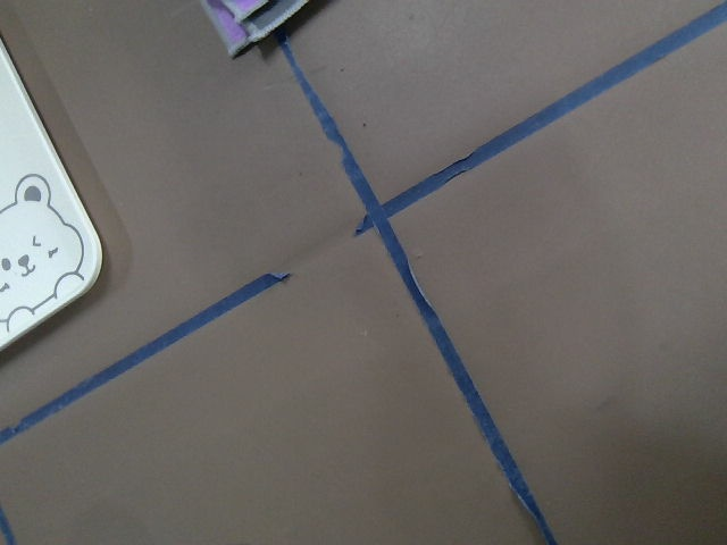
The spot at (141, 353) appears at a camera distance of 15.6 inches.
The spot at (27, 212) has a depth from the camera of 16.4 inches.
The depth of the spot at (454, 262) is 13.3 inches.
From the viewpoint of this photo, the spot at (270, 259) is 14.5 inches away.
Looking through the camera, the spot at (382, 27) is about 13.7 inches away.
